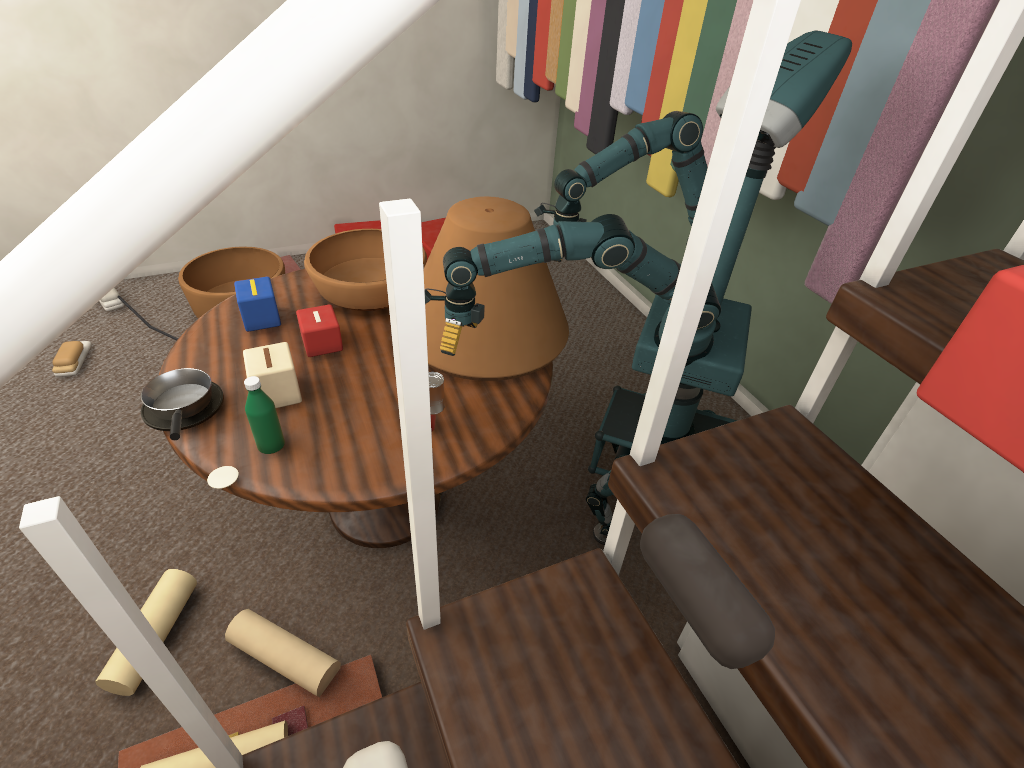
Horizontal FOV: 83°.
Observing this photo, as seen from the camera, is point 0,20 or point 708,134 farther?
point 0,20

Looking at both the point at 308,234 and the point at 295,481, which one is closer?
the point at 295,481

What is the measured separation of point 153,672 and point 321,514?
1.423 metres

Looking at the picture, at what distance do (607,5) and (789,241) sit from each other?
1226mm

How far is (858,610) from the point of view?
0.885 m

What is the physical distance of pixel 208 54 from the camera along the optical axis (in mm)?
2981

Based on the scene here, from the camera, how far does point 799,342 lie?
2539 millimetres

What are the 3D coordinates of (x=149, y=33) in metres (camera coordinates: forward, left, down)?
(2.836, 1.765, -1.706)

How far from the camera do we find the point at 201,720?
100.9 cm

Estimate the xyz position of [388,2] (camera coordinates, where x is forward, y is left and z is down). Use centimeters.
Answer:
(45.7, 9.7, -29.9)

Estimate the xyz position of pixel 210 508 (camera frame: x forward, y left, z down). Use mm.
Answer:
(2273, 1176, 486)

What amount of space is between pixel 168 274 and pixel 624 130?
285.4cm

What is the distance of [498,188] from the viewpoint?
411.6cm

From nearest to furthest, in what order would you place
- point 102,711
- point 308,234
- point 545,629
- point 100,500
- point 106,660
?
point 545,629 → point 102,711 → point 106,660 → point 100,500 → point 308,234

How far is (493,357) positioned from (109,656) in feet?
5.029

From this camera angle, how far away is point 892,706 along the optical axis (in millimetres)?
781

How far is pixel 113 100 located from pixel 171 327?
1.156 m

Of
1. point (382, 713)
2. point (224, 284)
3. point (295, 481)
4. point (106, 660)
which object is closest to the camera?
point (382, 713)

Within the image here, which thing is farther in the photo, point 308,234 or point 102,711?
point 308,234

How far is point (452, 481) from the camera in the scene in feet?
4.877

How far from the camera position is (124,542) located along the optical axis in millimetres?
2139

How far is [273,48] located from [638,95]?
7.134 ft

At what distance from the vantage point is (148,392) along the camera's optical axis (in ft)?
5.129
